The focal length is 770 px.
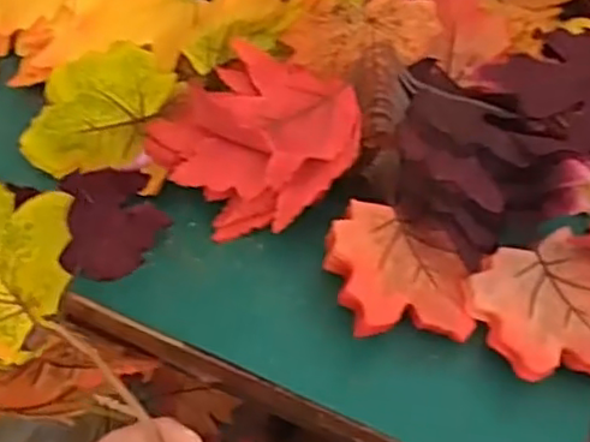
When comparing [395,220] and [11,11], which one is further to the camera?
[11,11]

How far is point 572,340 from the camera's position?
38.1cm

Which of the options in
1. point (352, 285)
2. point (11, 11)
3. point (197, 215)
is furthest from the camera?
point (11, 11)

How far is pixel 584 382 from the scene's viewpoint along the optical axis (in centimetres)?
38.2

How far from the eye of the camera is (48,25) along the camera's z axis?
0.46m

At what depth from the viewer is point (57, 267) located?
37.9 cm

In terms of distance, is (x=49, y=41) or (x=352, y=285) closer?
(x=352, y=285)

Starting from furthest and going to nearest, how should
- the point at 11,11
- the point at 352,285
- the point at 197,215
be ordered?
the point at 11,11, the point at 197,215, the point at 352,285

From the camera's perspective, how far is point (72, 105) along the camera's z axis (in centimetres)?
42.4

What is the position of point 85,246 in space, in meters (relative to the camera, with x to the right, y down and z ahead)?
(-0.106, 0.013, 0.390)

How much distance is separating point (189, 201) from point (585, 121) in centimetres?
22.3

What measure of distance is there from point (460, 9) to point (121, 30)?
0.20m

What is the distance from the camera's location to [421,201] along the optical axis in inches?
15.76

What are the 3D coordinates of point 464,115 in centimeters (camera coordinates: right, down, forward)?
(8.9, -5.5, 40.8)

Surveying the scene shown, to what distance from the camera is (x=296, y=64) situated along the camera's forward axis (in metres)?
0.43

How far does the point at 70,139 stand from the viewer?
42.1 centimetres

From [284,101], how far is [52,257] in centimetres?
14.9

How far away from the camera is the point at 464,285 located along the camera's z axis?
39.8 centimetres

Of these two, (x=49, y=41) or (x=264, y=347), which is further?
(x=49, y=41)

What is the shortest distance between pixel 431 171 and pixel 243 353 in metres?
0.13

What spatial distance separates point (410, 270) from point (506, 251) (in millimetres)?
52

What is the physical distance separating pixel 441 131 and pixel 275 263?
0.11m

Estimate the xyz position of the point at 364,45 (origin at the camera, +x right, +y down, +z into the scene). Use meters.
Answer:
(0.039, -0.098, 0.433)
